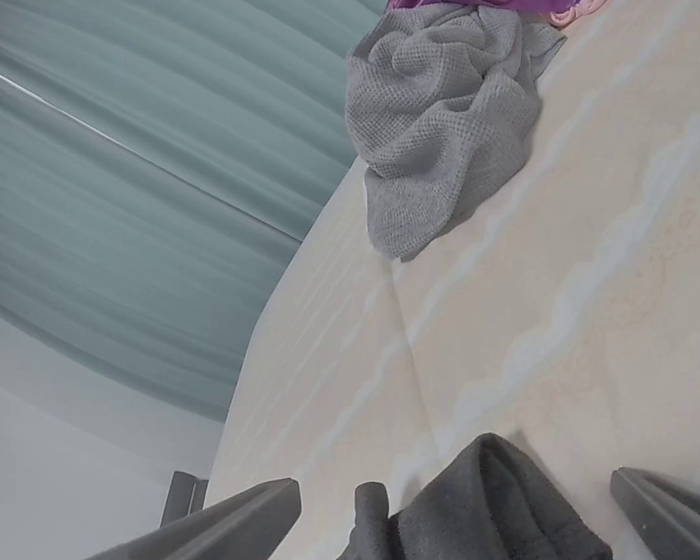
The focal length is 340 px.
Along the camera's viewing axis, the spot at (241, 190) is 1.57 m out.
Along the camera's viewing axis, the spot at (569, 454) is 0.07 m out.
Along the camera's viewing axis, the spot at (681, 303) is 0.06 m out.
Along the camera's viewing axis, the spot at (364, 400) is 0.21 m out.
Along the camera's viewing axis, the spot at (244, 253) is 1.74 m out.
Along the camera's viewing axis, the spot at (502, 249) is 0.15 m out.
